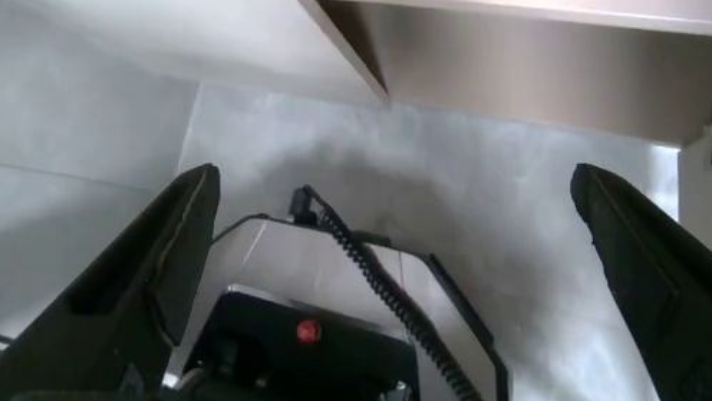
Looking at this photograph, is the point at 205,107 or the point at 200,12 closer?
the point at 200,12

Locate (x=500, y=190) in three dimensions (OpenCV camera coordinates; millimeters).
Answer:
(233, -17, 752)

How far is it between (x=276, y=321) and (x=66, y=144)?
0.438 m

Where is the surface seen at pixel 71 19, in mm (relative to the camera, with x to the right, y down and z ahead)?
(-396, -252, 642)

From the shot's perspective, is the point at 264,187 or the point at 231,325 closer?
the point at 231,325

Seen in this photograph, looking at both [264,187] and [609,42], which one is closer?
[609,42]

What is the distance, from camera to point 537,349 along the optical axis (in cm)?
72.0

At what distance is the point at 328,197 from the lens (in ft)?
2.779

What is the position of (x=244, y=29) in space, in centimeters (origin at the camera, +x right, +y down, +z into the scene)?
(-12.4, -19.1, 51.5)

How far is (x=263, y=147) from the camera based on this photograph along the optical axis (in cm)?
89.1

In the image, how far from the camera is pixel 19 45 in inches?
24.26

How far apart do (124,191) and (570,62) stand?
76.3 cm

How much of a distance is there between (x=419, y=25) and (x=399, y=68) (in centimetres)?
7.2

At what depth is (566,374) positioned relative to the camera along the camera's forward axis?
705mm

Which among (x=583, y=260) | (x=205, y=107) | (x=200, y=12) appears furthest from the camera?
(x=205, y=107)

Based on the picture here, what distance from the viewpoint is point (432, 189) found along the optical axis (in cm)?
78.7

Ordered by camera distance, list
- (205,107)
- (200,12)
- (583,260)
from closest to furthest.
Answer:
1. (200,12)
2. (583,260)
3. (205,107)

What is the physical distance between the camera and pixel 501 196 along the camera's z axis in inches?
29.55

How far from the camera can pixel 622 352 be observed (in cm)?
67.3

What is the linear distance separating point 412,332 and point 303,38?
0.344m

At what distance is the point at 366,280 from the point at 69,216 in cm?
52.7

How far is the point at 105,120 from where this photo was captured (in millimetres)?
767

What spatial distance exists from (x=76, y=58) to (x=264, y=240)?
1.336ft
